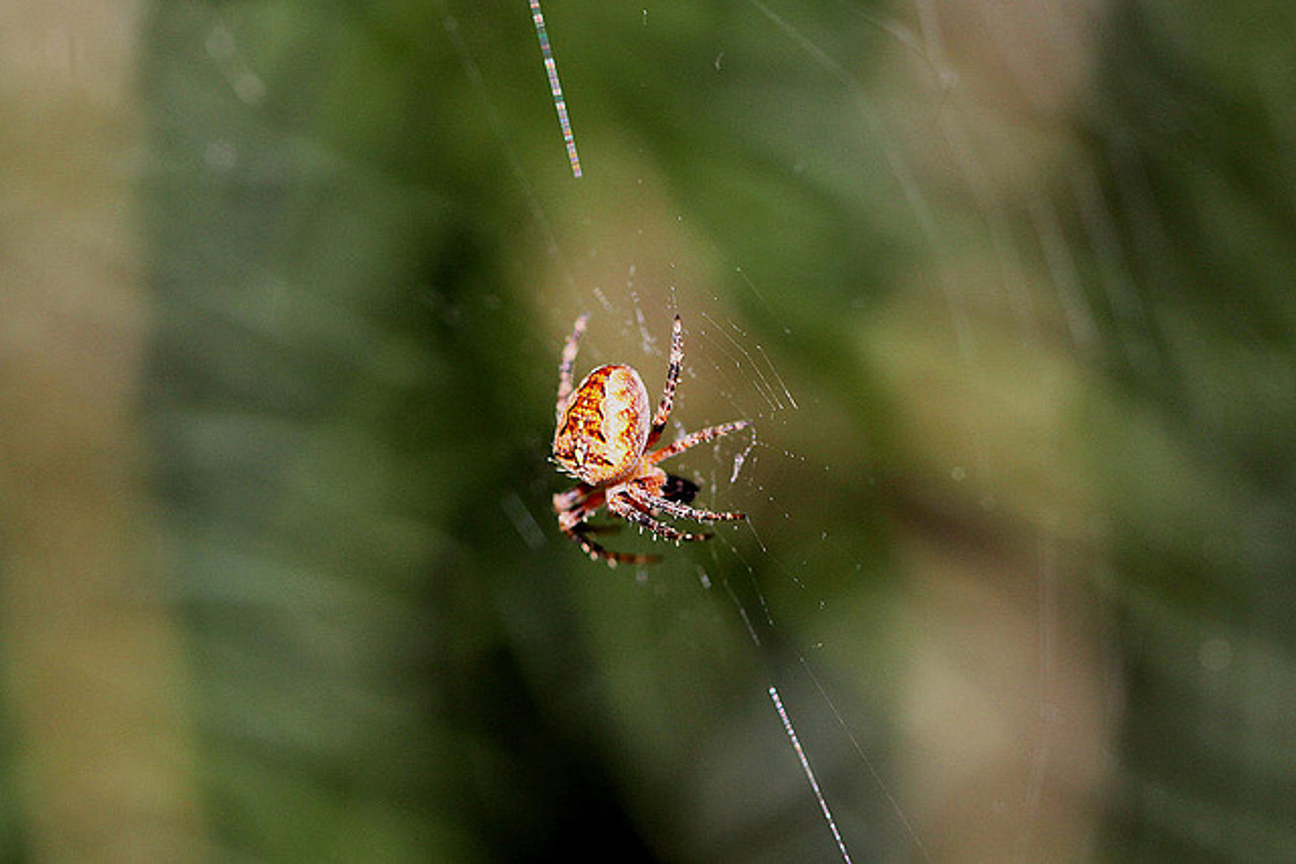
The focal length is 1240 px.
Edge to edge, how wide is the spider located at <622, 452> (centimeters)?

1.5 centimeters.

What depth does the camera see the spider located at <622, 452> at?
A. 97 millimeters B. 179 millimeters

A

